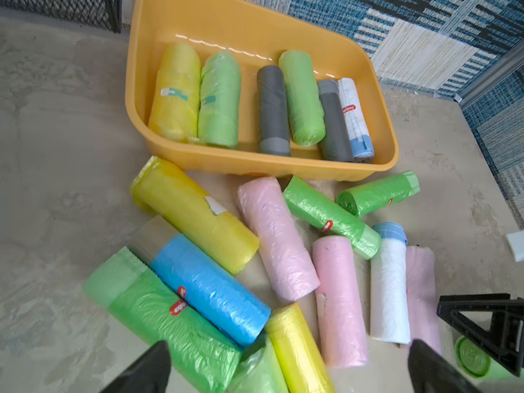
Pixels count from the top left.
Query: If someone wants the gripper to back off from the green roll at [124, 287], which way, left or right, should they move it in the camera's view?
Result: right
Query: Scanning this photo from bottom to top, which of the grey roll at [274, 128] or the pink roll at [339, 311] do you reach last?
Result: the grey roll
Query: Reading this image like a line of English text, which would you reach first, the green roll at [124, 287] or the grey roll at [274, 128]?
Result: the green roll
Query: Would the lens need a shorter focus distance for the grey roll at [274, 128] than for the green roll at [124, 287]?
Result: no
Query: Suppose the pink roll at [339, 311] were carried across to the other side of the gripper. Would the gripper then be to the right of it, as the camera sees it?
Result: yes
